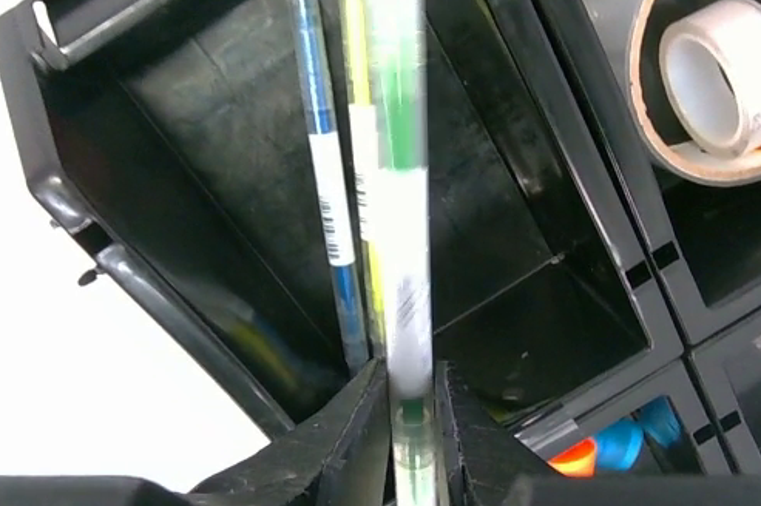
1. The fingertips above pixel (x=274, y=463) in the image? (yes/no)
Yes.
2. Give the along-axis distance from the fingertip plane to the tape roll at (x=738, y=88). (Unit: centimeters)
Roughly 8.9 cm.
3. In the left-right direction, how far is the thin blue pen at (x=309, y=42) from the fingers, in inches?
Left by 1.4 in.
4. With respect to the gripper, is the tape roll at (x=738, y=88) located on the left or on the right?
Right.
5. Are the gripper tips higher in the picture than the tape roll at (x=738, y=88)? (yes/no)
No.
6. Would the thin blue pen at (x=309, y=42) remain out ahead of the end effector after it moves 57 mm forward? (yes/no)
Yes.
